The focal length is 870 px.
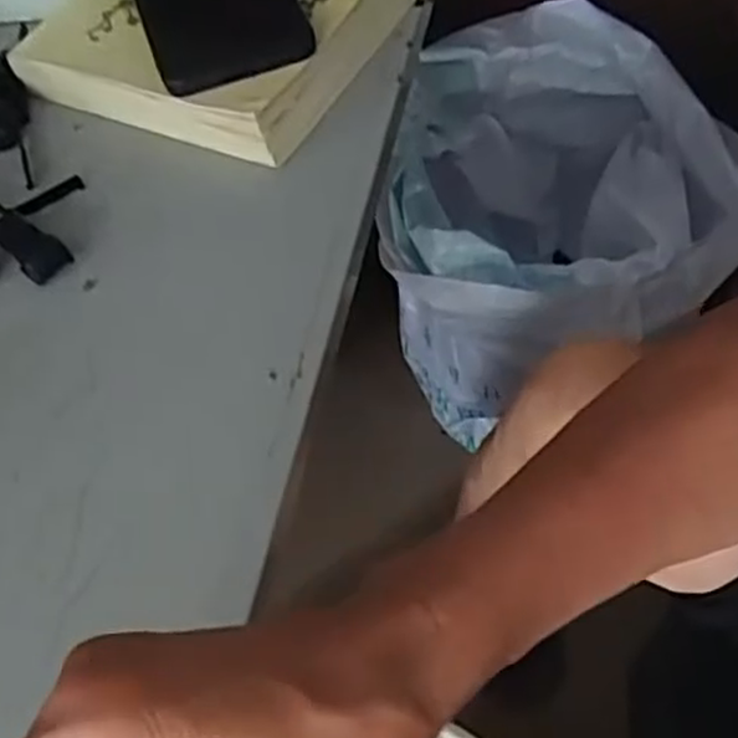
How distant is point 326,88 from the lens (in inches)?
17.92

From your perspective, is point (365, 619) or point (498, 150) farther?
point (498, 150)

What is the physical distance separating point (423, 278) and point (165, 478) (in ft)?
1.165

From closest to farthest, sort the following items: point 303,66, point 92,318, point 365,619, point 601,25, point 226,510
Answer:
1. point 365,619
2. point 226,510
3. point 92,318
4. point 303,66
5. point 601,25

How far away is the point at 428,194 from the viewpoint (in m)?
0.696

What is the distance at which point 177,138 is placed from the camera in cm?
46.5

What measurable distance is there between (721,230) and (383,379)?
447 mm

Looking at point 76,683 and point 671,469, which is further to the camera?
point 671,469

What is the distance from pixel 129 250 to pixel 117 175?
0.054 m

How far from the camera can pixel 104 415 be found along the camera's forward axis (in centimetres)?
37.2

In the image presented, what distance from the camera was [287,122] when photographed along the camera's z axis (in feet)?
1.457

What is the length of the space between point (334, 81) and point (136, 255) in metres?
0.137

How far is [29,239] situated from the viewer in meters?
0.420

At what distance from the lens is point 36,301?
41.0 centimetres

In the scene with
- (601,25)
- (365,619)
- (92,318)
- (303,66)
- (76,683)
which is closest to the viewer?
(76,683)

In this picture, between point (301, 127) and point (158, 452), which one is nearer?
point (158, 452)

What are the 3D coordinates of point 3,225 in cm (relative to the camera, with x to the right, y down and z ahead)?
(-17.0, -6.7, 42.5)

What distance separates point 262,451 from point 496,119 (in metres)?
0.570

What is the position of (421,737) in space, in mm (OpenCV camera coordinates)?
(13, 85, 197)

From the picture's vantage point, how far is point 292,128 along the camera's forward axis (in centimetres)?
44.6

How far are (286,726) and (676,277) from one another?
1.610 ft

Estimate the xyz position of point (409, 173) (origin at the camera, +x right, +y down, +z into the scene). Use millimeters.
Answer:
(34, -155, 700)

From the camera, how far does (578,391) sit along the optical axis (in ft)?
1.157
